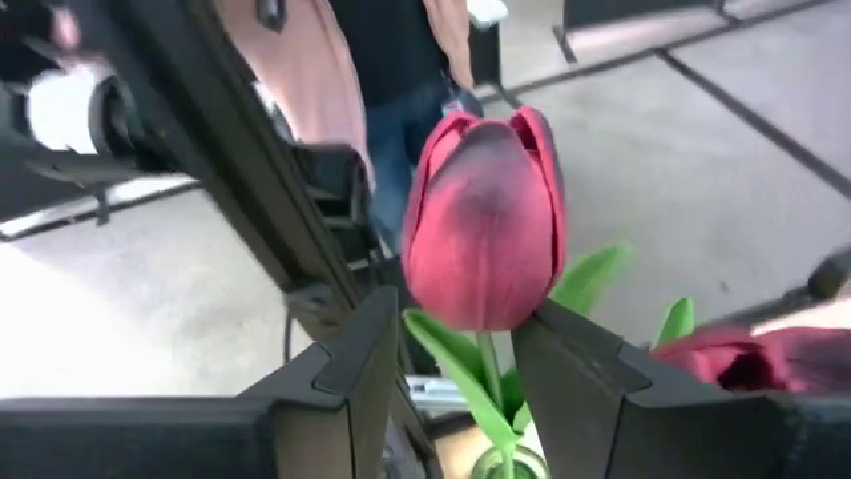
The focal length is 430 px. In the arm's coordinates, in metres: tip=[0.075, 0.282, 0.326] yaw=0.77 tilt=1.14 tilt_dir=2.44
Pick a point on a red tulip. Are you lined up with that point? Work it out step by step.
Red tulip: pixel (486, 220)
Spot straight below the gripper: (464, 310)
Offset right in the picture ≈ 0.009 m
Offset up in the picture ≈ -0.003 m
Picture right, in the arm's axes = (cos(yaw), sin(yaw)) = (cos(0.77), sin(0.77)) = (0.718, 0.696)
Picture up, in the arm's axes = (-sin(yaw), cos(yaw)) = (-0.696, 0.718)
Move = offset right · picture right + offset up · picture up = 0.009 · (0.718, 0.696) + (-0.003) · (-0.696, 0.718) = (0.009, 0.004) m
Goal = tip + move = (0.075, 0.282) + (0.009, 0.004) = (0.084, 0.286) m
Distance to move = √(0.009² + 0.004²) = 0.010 m
Lined up (within 0.02 m)? 0.010 < 0.02, so yes
